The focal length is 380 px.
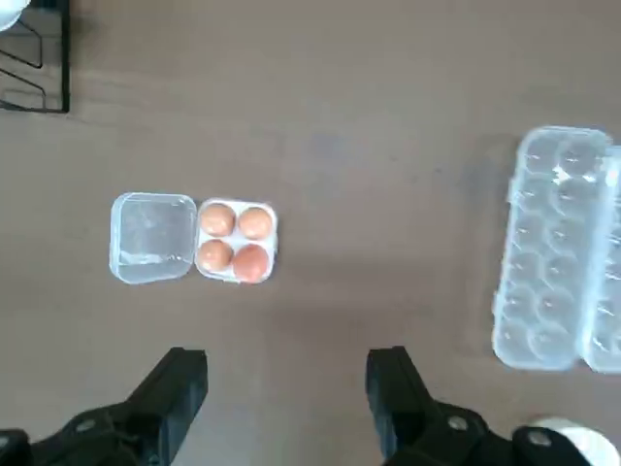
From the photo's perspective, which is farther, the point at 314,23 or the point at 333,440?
the point at 333,440

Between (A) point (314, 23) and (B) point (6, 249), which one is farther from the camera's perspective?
(B) point (6, 249)

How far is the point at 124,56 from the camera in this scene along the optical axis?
491 millimetres

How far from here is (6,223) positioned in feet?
1.713

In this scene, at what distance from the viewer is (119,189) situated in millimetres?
511

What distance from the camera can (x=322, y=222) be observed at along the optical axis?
1.662 ft

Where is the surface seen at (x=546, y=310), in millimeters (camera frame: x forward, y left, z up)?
(492, -308, -97)

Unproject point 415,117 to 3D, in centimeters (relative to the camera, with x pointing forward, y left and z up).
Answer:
(48.7, -13.3, 15.5)

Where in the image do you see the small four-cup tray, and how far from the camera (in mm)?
(198,241), 482 mm

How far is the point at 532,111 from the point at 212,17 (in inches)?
16.94

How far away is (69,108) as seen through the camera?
50.0 centimetres

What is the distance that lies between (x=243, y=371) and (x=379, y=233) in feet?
0.901

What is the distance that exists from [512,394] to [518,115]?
384mm

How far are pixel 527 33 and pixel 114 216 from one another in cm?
54.1

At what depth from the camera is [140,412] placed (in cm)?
9.6

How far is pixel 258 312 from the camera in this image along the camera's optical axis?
523 mm

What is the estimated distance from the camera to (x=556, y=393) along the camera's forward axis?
52.4cm
